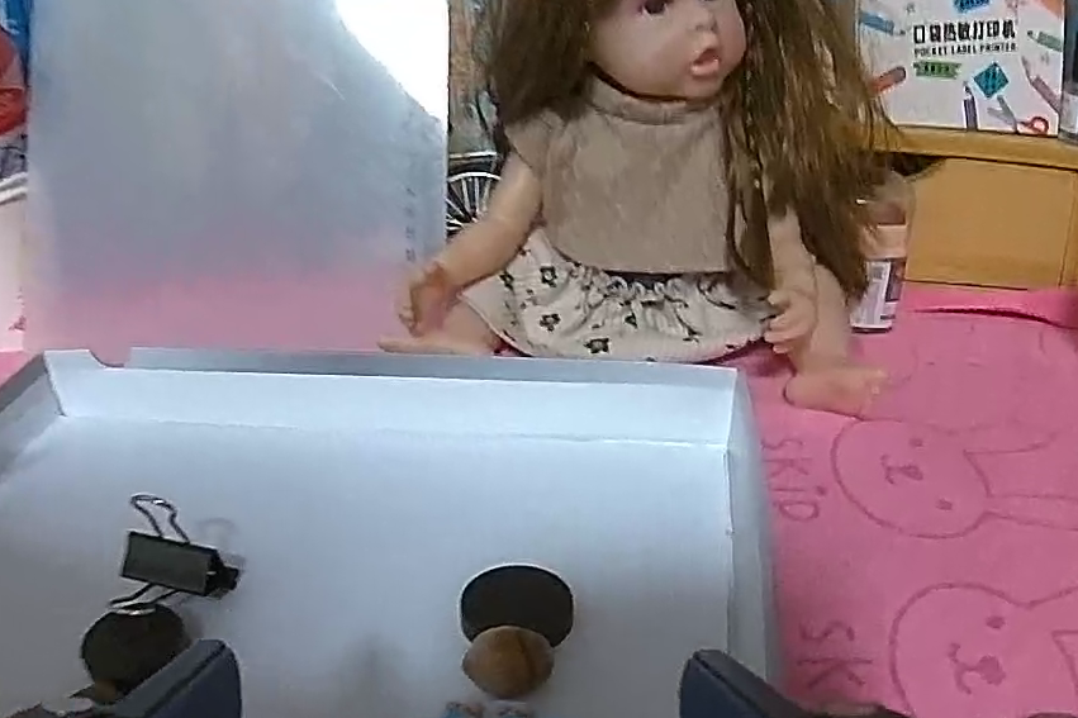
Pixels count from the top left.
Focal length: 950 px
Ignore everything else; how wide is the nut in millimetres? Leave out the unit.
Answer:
21
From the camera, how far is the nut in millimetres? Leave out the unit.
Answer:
244
